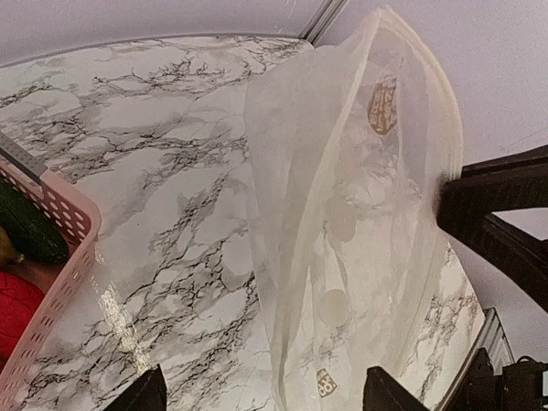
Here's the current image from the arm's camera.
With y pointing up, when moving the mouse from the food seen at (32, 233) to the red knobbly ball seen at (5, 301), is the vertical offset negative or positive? negative
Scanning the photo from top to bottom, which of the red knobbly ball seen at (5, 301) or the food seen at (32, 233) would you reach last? the red knobbly ball
